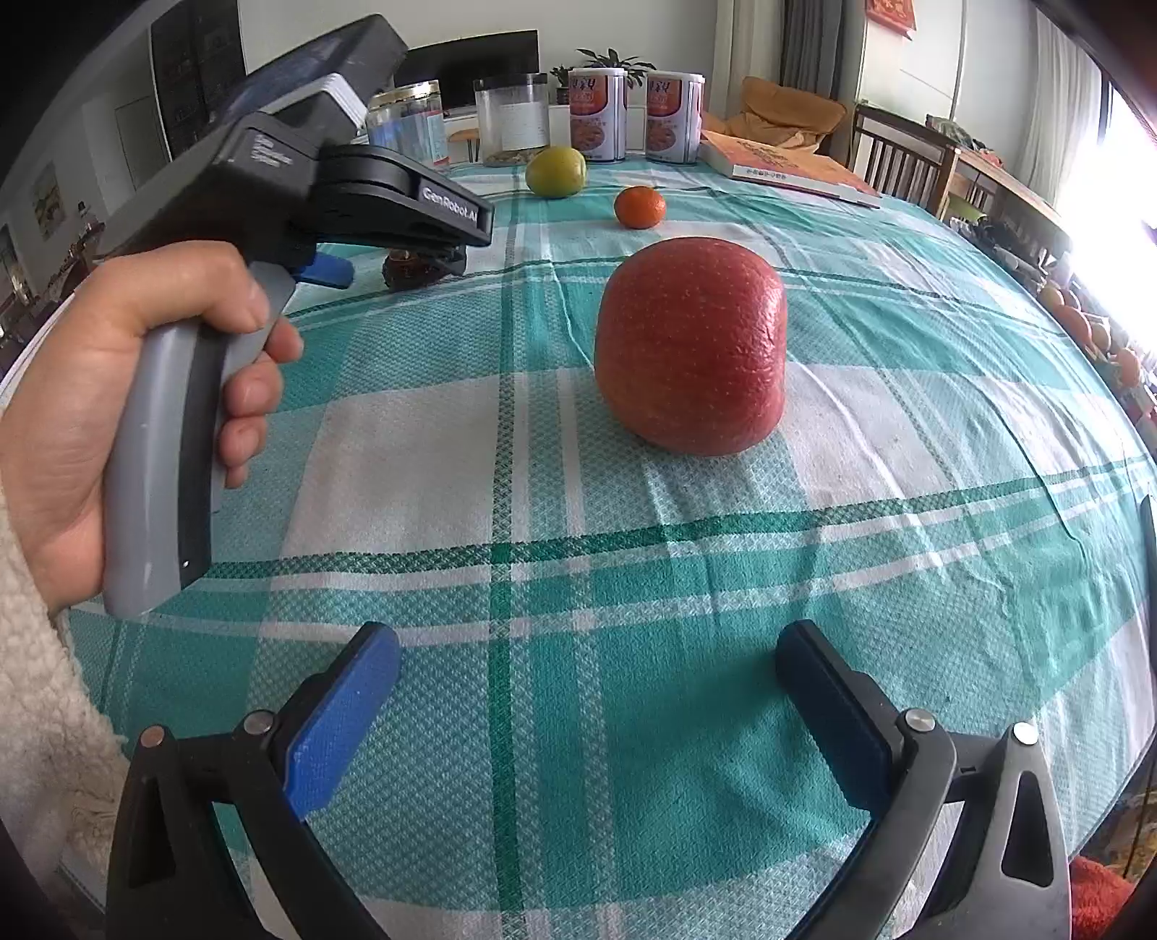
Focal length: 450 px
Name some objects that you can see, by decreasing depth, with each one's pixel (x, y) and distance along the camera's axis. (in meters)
orange book: [733, 157]; 0.358 m
yellow-green fruit: [556, 171]; 0.283 m
red apple: [690, 354]; 0.105 m

